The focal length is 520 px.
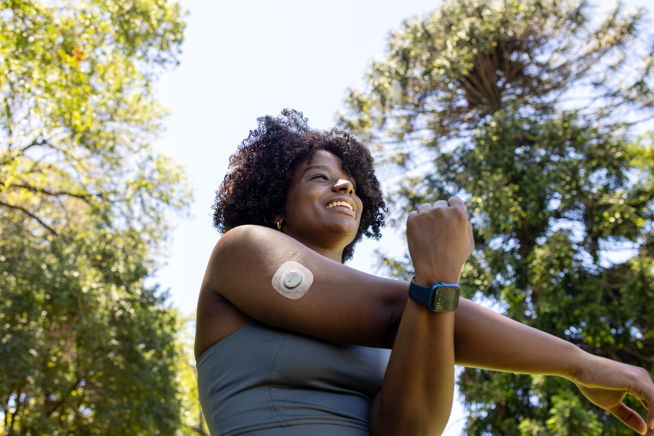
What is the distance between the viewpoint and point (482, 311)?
3.83 feet

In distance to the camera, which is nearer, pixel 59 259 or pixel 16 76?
pixel 16 76

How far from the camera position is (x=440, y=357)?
3.51 ft

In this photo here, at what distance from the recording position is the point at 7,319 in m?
10.1

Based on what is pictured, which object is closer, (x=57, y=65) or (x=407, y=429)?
(x=407, y=429)

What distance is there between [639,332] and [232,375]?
31.1ft

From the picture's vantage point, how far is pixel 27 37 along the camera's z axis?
23.1 ft

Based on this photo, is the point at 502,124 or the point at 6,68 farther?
the point at 502,124

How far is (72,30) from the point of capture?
27.1 ft

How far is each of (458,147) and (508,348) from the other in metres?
10.9

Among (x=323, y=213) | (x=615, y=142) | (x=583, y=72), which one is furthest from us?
(x=583, y=72)

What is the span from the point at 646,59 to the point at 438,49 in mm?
4082

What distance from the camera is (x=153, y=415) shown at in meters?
11.3

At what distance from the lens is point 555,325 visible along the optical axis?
8.98m

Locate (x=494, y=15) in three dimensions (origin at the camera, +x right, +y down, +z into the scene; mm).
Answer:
(3668, -4427, 11448)

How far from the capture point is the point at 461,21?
38.2 ft

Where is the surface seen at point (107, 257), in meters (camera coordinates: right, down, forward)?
(-5.21, 0.94, 12.26)

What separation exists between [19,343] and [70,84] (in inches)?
207

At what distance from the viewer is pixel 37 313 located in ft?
34.0

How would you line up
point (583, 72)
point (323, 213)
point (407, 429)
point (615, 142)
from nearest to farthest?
point (407, 429) < point (323, 213) < point (615, 142) < point (583, 72)

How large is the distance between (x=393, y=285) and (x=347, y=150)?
1.13 metres

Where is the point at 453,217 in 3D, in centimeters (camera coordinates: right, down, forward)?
(27, 0, 112)

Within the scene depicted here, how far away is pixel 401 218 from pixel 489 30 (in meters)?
4.38
